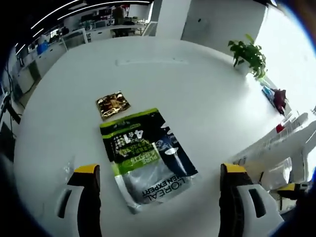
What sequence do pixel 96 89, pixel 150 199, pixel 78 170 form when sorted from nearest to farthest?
1. pixel 78 170
2. pixel 150 199
3. pixel 96 89

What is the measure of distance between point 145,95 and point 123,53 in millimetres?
307

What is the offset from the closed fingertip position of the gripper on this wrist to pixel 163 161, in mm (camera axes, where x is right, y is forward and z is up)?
(7, 27, -16)

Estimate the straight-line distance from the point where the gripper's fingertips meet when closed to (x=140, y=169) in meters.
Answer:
0.04

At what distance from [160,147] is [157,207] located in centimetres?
9.9

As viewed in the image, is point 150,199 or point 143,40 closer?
point 150,199

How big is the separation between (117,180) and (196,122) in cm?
18.3

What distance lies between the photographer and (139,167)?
0.14m

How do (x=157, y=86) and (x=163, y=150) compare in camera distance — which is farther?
(x=157, y=86)

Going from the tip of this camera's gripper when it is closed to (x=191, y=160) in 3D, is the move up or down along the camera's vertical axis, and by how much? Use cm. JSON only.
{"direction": "down", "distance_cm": 2.0}

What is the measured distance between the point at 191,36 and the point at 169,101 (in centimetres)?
335.3

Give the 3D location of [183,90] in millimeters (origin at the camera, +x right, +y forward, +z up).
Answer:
(62, 268, 72)

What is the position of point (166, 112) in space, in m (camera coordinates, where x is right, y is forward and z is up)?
(0.012, 0.214, 0.012)

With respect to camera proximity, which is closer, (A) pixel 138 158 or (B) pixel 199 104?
(A) pixel 138 158

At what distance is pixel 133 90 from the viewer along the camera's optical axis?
240 mm

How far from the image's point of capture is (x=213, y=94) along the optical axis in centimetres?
28.8

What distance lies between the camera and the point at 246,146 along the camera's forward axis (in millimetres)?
194

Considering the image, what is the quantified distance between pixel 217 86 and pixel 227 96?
0.06 meters

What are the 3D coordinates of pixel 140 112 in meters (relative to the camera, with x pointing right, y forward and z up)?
(-0.037, 0.202, 0.011)

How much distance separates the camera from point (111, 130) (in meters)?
0.17

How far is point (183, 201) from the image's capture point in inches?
4.65

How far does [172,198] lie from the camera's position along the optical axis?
120 mm

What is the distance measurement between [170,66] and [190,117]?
0.23 m

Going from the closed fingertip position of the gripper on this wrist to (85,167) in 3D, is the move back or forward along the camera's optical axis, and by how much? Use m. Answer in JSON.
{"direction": "back", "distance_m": 0.048}

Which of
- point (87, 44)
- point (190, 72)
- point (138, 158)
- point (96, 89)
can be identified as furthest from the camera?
point (87, 44)

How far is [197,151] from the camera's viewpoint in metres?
0.17

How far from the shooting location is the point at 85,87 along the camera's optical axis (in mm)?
224
